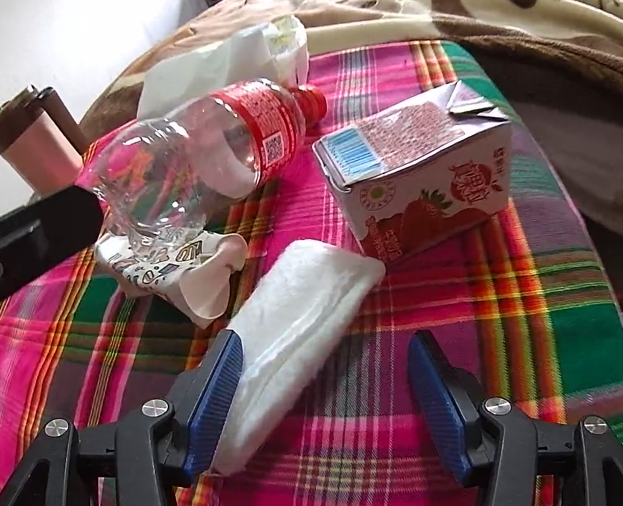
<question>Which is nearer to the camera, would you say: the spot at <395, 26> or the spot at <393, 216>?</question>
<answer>the spot at <393, 216></answer>
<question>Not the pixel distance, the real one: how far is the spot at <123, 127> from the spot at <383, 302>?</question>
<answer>about 38.2 centimeters</answer>
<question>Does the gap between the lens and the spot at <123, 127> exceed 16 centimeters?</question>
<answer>yes</answer>
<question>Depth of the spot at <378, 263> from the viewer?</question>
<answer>about 13.0 centimeters</answer>
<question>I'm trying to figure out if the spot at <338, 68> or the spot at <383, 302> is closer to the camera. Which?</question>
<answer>the spot at <383, 302></answer>
